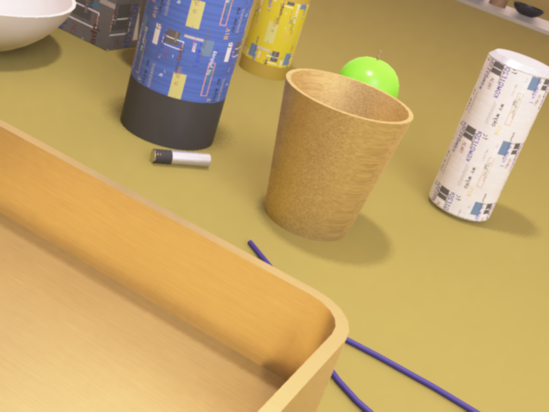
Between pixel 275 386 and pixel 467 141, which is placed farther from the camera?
pixel 467 141

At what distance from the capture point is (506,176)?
2.059 feet

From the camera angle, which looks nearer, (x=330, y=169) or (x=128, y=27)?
(x=330, y=169)

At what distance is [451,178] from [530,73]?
4.01 inches

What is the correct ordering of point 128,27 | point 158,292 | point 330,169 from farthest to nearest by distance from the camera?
point 128,27 → point 330,169 → point 158,292

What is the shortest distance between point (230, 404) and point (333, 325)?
2.32 inches

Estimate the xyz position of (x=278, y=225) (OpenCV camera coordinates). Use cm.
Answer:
(0.3, 1.3, 53.3)

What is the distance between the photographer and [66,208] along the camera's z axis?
0.415m

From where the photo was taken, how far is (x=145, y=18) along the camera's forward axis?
22.59 inches

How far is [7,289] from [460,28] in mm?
1323

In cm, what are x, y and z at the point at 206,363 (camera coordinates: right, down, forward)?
(-3.3, 7.5, 37.3)

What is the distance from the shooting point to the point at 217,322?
38.9cm

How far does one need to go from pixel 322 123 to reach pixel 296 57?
0.489 metres

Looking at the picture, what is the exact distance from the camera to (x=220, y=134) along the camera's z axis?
65.3 centimetres

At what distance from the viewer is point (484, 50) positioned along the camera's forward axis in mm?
1397

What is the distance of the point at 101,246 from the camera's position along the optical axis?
1.346ft

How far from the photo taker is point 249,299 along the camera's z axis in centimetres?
37.7
